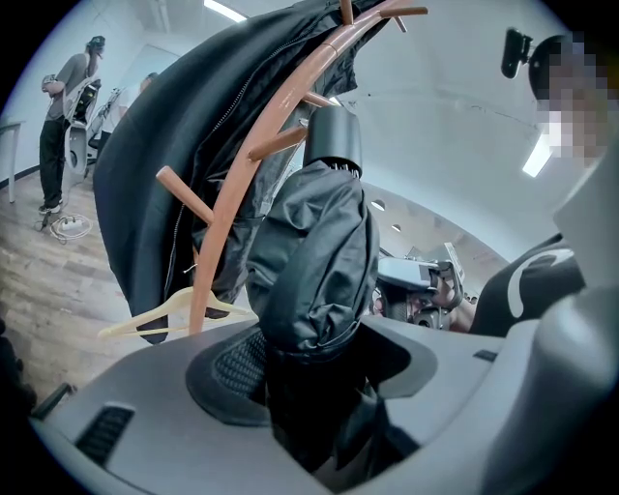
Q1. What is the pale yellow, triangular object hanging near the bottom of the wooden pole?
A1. Hanger

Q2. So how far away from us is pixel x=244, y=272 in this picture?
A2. 31.5 centimetres.

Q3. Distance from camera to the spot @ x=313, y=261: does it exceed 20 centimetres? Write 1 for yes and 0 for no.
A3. 0

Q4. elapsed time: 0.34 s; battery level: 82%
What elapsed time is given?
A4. The elapsed time is 0.34 s.

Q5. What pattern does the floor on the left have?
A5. Wood-grain planks

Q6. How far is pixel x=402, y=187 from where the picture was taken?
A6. 330.4 centimetres.

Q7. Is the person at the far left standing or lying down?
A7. The person at the far left is standing.

